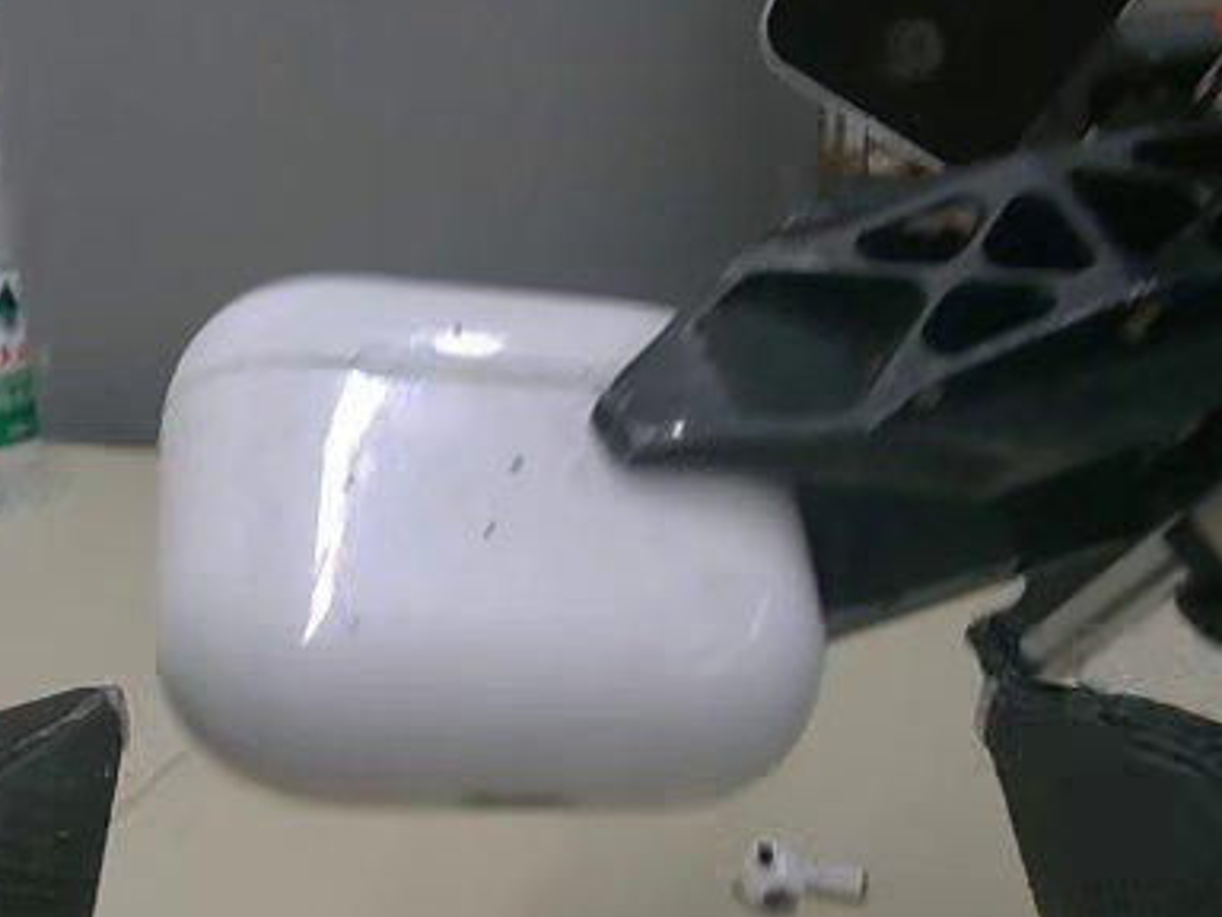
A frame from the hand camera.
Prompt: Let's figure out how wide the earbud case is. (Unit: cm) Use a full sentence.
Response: The true width of the earbud case is 4.9 centimeters.

